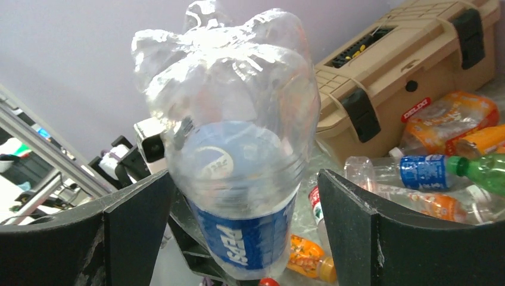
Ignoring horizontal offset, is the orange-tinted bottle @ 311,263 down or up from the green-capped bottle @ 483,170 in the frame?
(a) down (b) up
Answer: a
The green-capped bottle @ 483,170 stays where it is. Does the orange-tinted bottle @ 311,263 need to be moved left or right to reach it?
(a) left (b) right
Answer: b
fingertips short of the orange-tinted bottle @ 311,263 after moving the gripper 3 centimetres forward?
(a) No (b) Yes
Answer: b
